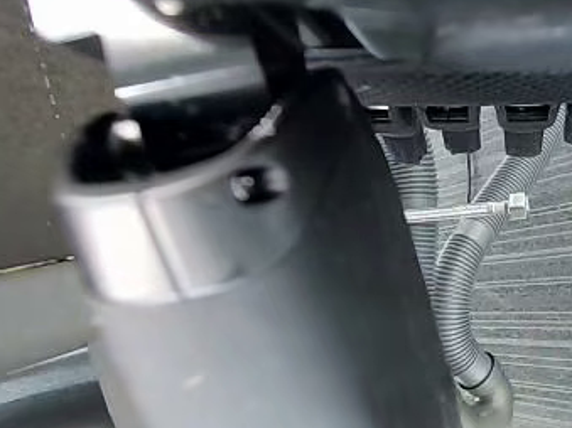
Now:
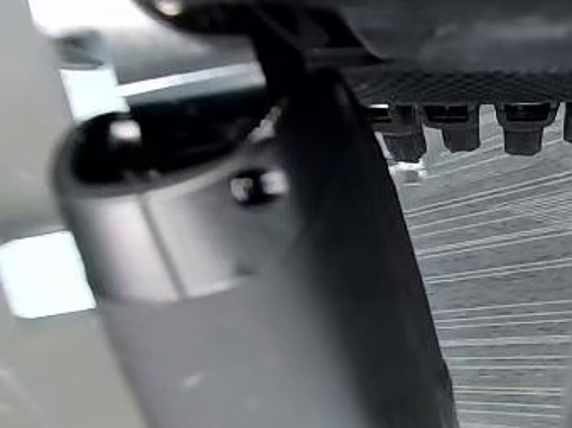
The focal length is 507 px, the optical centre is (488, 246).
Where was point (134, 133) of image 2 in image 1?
on the gripper
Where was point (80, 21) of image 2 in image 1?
on the gripper
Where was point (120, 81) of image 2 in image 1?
on the gripper
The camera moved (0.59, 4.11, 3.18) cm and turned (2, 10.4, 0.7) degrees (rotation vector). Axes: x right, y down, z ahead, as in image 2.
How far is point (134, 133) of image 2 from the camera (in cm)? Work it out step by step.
Same point in image 1: it moves with the camera, so can't triangulate
Depth by eye ≈ 5.4 cm
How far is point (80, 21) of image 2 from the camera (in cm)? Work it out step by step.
Same point in image 1: it moves with the camera, so can't triangulate
Depth by eye ≈ 5.0 cm
